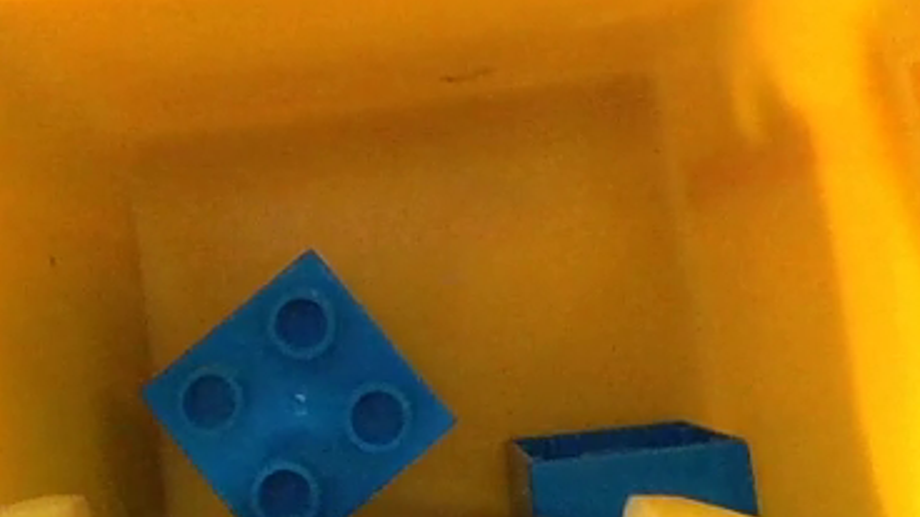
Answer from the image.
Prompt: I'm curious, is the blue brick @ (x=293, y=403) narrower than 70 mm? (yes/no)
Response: Yes.

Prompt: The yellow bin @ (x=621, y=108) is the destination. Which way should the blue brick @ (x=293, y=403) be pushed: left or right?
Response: Right.

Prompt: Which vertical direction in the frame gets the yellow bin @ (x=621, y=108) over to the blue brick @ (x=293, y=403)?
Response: Down.

